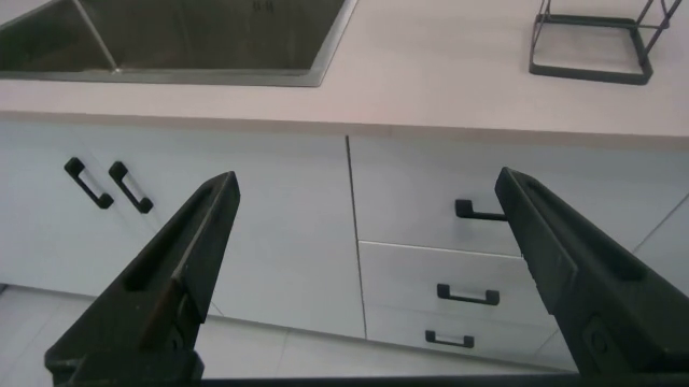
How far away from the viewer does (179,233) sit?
97 mm

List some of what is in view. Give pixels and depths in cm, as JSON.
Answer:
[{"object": "white cabinet fronts", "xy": [279, 225], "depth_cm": 57.6}]

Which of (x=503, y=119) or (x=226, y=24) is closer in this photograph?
(x=503, y=119)

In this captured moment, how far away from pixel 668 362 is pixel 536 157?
1.209 ft

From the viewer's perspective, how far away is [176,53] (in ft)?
2.795

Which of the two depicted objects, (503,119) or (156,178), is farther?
(156,178)

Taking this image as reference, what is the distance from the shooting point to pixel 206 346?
1022mm

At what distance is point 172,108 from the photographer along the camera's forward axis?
0.425 metres

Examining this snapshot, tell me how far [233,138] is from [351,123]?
0.157 meters

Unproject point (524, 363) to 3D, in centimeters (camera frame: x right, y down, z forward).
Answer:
(44.1, 40.1, 84.9)

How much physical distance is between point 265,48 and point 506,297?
0.726 m

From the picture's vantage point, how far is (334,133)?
0.392 m

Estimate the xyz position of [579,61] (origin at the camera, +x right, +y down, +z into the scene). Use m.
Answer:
(0.297, -0.172, 0.438)

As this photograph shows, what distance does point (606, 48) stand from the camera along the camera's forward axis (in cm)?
45.5

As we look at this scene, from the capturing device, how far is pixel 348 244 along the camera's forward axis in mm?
589

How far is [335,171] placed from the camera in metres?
0.459

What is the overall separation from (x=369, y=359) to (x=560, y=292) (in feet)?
3.189

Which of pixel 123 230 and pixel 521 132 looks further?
pixel 123 230
